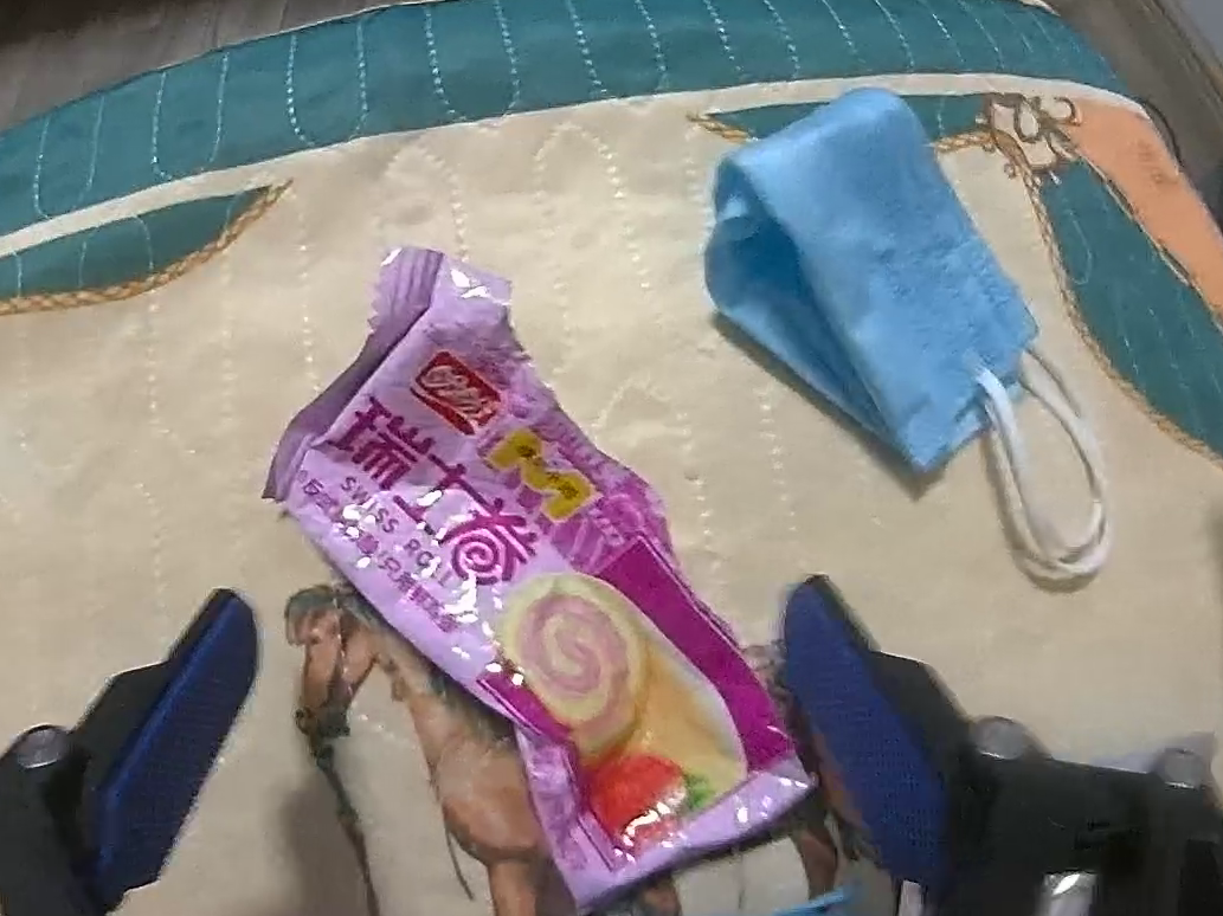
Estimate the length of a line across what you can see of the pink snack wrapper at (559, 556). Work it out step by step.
Real size ≈ 4.7 cm
Endpoints: (420, 655), (653, 491)
Apparent size = √((653 - 420)² + (655 - 491)²) = 285 px
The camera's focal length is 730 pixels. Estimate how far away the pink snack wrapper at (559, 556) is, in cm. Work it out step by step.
Distance from the camera = focal length × real size / apparent size = 730 × 4.7 / 285 = 12.0 cm
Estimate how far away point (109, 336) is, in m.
0.15
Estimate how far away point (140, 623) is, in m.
0.13
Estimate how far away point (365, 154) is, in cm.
16.3
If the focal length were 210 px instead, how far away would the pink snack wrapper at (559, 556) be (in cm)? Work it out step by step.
Distance from the camera = focal length × real size / apparent size = 210 × 4.7 / 285 = 3.5 cm
